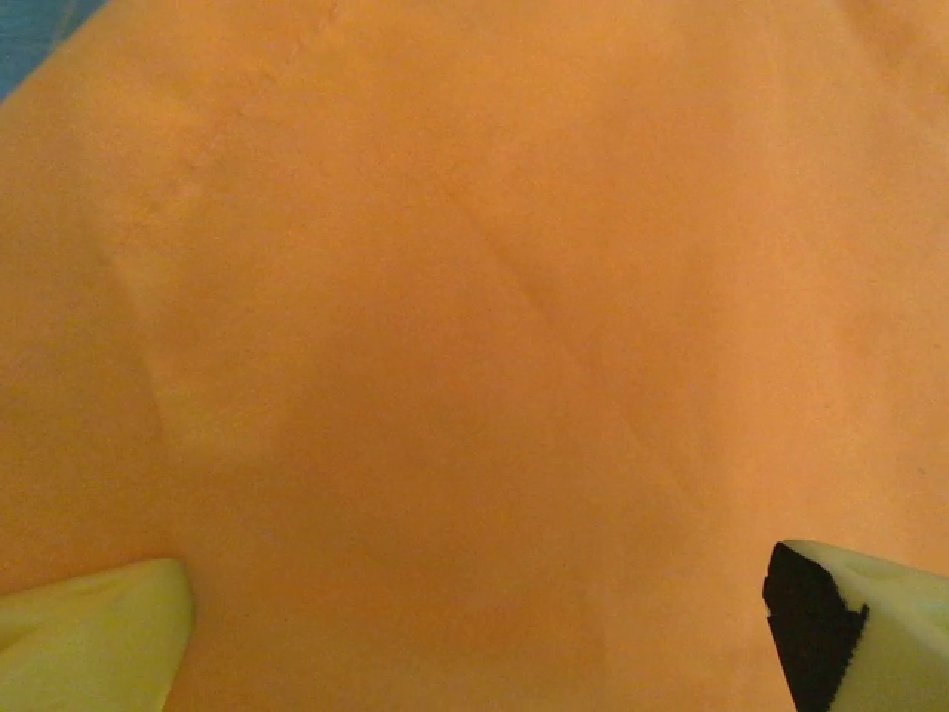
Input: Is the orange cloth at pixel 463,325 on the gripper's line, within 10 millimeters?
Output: no
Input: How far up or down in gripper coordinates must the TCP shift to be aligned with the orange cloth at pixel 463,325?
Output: 28 millimeters up
